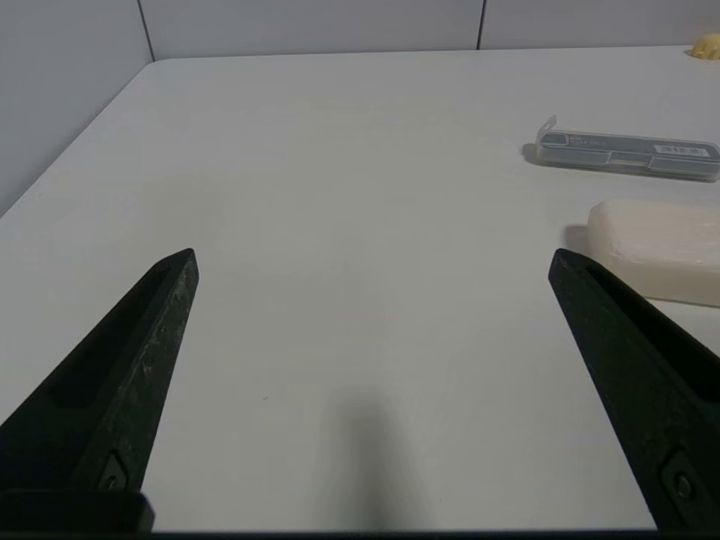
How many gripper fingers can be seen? There are two gripper fingers in view.
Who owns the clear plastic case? Can't tell from the photo.
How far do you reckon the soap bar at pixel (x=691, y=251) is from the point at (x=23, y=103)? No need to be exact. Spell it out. fifty centimetres
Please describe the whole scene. Two dark gripper fingers reach in over a mostly empty white surface. On the right are a pale, rounded block that looks like a bar of soap, a clear plastic case behind it, and part of a yellowish object at the far edge. Light grey panels stand behind and to the left of the surface.
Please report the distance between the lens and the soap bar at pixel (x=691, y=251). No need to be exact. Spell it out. twenty-eight centimetres
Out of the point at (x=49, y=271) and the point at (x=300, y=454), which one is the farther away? the point at (x=49, y=271)
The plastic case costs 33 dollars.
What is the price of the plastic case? The plastic case costs 33 dollars.
